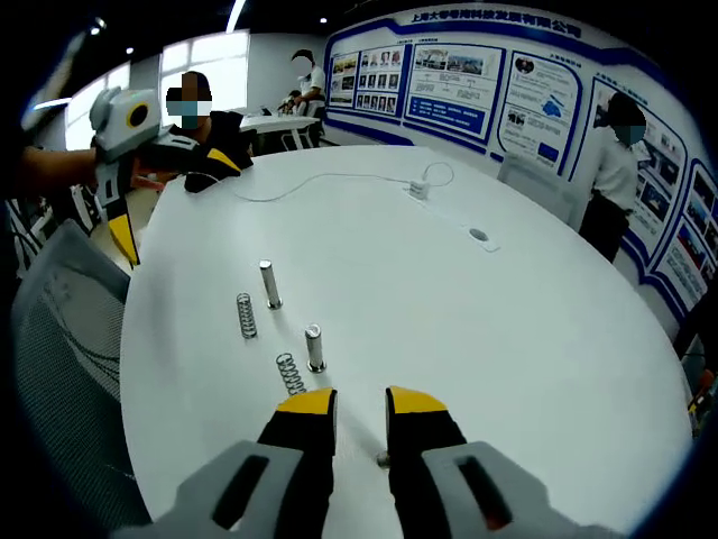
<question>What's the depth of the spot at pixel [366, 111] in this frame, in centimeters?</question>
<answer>about 291.0 cm</answer>
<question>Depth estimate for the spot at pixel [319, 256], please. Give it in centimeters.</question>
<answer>about 31.4 cm</answer>
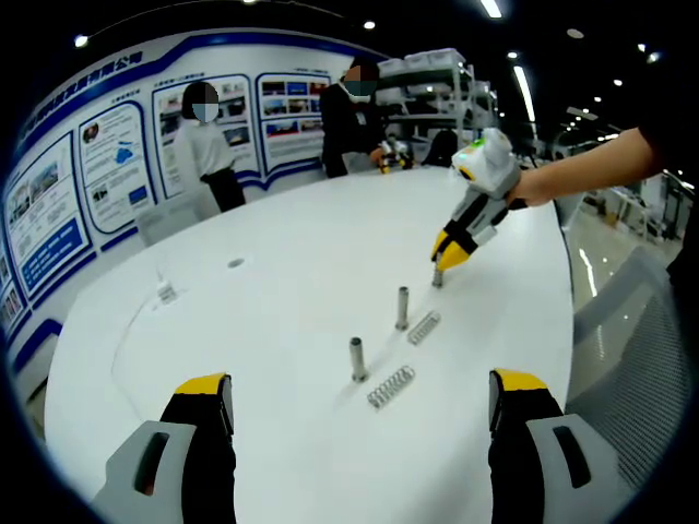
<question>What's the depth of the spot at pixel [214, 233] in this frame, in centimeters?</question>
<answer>about 66.7 cm</answer>
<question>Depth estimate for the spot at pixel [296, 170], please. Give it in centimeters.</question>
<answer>about 231.2 cm</answer>
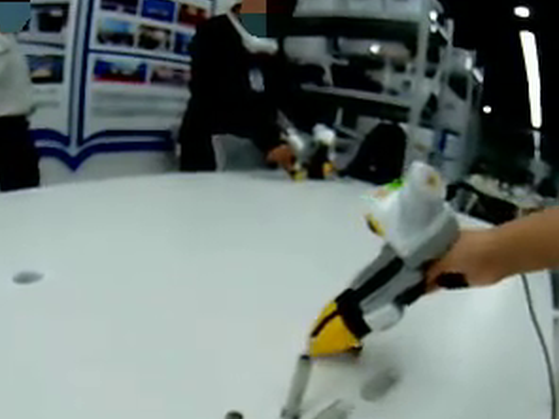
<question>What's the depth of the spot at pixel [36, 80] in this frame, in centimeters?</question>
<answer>about 183.2 cm</answer>
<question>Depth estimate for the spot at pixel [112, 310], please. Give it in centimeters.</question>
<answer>about 40.1 cm</answer>
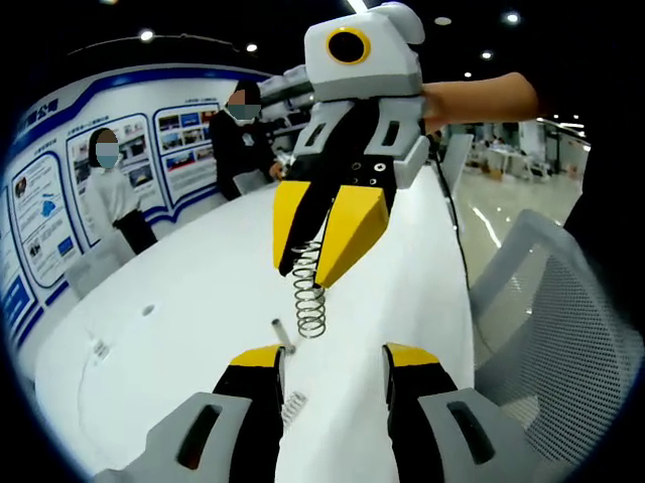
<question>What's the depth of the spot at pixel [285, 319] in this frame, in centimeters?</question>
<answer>about 30.6 cm</answer>
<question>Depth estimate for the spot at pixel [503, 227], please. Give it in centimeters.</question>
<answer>about 188.7 cm</answer>
